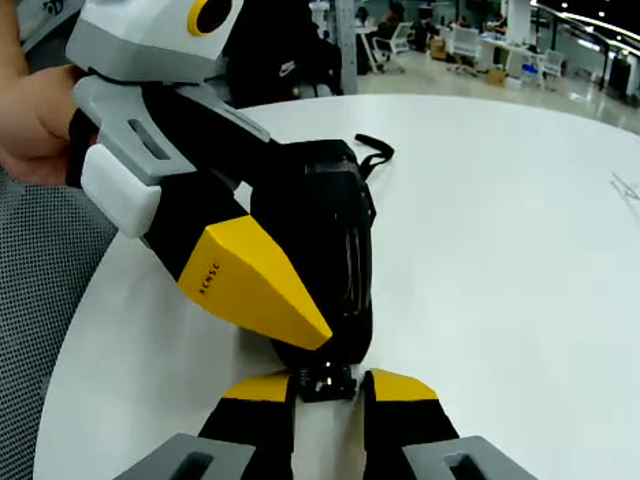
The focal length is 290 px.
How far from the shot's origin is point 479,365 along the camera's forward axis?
126 mm

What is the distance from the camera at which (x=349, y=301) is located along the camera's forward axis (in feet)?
0.375

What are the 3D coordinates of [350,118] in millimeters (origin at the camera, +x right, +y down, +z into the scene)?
(43, -173, 384)

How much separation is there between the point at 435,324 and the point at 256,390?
10.6cm

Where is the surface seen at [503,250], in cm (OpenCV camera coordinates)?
(13.3, 0.9, 17.9)

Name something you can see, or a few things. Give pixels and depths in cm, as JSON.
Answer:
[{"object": "case", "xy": [330, 229], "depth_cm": 11.0}]

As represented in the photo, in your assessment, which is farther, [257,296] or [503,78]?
[503,78]

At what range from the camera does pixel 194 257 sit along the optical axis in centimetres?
7.3

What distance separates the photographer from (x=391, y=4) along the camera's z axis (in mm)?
3798

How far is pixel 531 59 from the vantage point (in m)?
2.619

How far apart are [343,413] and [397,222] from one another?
142 millimetres

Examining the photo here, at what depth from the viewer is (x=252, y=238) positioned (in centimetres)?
8.2

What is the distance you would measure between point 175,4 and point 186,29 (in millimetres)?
14

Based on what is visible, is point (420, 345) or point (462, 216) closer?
point (420, 345)

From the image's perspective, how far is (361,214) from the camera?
0.113 metres

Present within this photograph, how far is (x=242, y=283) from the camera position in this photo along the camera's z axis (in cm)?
7.7

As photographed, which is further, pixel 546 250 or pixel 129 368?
pixel 546 250

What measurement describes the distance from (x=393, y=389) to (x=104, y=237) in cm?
30.1
